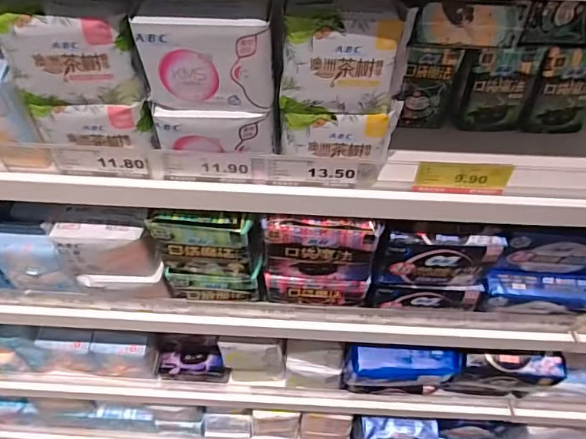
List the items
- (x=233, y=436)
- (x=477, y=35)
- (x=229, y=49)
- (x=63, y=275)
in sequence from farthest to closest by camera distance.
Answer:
(x=233, y=436)
(x=63, y=275)
(x=477, y=35)
(x=229, y=49)

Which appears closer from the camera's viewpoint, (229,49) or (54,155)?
(229,49)

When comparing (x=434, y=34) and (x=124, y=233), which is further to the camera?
(x=124, y=233)

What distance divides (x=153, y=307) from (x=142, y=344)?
190 mm

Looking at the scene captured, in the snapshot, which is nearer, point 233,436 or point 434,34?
point 434,34

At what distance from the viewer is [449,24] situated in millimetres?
420

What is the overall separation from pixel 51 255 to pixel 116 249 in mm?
113

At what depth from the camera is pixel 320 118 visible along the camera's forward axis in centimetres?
40.0

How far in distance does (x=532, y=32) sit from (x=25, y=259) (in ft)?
2.104

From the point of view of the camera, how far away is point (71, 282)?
606 millimetres

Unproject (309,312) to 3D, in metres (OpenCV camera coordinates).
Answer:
(0.023, 0.126, 0.629)

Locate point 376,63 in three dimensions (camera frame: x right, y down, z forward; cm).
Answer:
(6.8, -12.7, 35.5)

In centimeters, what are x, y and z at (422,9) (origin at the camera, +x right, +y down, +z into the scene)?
(12.3, -19.9, 41.2)

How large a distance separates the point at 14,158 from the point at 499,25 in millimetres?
496

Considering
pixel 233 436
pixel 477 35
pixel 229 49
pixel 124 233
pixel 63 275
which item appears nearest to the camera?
pixel 229 49

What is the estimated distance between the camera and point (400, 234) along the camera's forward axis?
49.8 centimetres

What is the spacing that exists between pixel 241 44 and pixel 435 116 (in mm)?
273

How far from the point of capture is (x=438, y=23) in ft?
1.379

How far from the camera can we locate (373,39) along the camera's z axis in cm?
34.1

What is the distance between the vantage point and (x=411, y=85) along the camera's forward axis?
19.15 inches

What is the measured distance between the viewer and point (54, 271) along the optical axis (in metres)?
0.597

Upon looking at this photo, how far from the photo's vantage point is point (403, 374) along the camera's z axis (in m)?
0.692

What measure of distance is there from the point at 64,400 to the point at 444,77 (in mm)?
1006
